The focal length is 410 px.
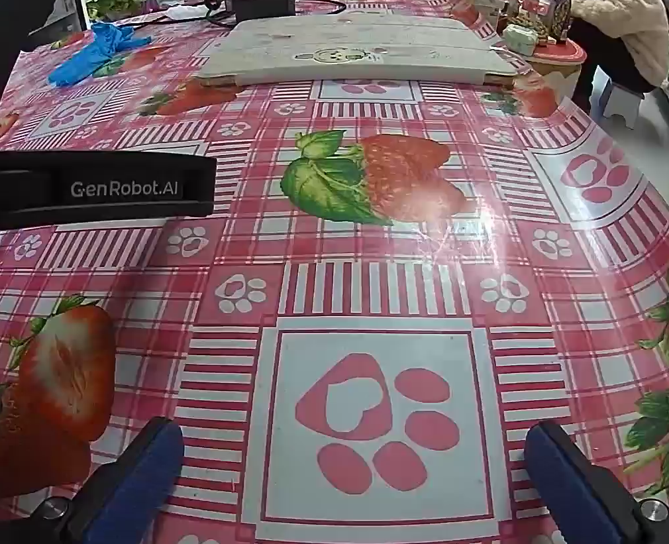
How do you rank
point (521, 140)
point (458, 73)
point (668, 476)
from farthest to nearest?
point (458, 73) → point (521, 140) → point (668, 476)

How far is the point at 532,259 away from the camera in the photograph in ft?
0.492

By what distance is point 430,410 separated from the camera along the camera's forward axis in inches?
4.42

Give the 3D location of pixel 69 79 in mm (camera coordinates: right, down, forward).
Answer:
(-283, -211, 334)

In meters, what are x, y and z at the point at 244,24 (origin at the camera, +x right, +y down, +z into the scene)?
(-0.098, -0.268, 0.375)

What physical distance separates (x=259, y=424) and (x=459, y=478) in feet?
0.194

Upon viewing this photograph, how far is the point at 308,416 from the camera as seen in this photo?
11.3 centimetres

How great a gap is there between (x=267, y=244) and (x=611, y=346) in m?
0.136

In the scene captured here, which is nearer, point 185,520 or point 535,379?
point 185,520

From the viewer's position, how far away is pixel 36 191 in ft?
0.247

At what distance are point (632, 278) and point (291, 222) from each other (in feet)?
0.475

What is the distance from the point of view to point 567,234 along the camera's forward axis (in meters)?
0.159

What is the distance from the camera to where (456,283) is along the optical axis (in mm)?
144

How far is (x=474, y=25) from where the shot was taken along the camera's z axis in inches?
15.26

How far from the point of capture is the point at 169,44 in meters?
0.387

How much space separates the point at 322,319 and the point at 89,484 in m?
0.089

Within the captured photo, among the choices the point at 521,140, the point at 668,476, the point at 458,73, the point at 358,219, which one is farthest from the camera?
the point at 458,73

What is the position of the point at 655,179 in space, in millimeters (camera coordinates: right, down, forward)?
(1234, -393, 1200)

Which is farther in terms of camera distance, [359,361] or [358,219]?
[358,219]

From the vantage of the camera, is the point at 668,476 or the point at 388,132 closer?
the point at 668,476

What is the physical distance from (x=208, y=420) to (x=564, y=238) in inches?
6.17

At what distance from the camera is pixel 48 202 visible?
8.0 centimetres

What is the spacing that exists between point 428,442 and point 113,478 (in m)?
0.083
